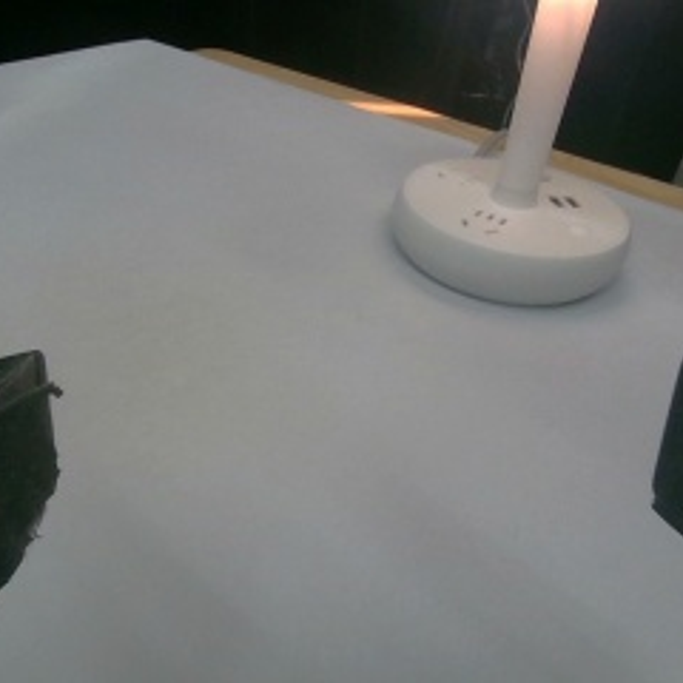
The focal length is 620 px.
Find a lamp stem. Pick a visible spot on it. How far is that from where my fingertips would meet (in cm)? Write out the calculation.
Where the fingertips would meet: at (338, 377), depth ≈ 11.2 cm
Lamp stem: at (527, 135), depth ≈ 29.0 cm
Ahead = object depth - fingertip depth = 29.0 - 11.2 = 17.8 cm
Right of the fingertips ≈ 10.3 cm
Down from the fingertips ≈ -10.3 cm
Straight-line distance = √(ahead² + right² + down²) = √(17.8² + 10.3² + (-10.3)²) = 23.0 cm
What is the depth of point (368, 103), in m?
0.597
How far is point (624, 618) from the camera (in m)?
0.174
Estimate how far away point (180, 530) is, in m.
0.190
